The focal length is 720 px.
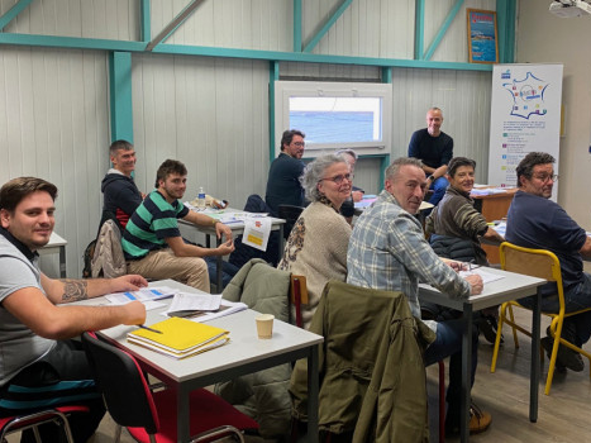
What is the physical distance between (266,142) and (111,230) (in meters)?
3.43

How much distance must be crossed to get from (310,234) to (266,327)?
93 centimetres

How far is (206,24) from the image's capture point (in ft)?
21.8

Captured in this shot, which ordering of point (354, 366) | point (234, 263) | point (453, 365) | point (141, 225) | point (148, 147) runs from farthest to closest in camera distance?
1. point (148, 147)
2. point (234, 263)
3. point (141, 225)
4. point (453, 365)
5. point (354, 366)

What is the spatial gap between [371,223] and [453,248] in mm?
1349

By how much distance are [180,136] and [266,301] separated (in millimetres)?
3838

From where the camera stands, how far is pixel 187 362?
7.54ft

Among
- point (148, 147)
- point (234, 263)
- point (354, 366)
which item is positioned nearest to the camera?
point (354, 366)

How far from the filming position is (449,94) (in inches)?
347

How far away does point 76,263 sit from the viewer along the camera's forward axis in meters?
6.28

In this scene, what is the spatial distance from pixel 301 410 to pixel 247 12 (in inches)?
196

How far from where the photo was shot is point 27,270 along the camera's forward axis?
2.35 m

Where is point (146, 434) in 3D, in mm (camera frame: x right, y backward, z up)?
(-502, -2419, -718)

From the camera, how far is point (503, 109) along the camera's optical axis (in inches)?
344

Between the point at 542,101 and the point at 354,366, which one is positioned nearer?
the point at 354,366

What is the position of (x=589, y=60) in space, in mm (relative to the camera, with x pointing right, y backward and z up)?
(3475, -8400, 1910)

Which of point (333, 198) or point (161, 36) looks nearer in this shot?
point (333, 198)

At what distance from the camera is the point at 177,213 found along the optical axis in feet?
15.4

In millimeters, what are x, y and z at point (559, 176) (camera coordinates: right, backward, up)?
(3316, -8903, 563)

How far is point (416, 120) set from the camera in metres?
8.51

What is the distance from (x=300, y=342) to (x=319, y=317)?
0.31 metres

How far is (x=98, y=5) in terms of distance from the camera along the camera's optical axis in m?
6.06
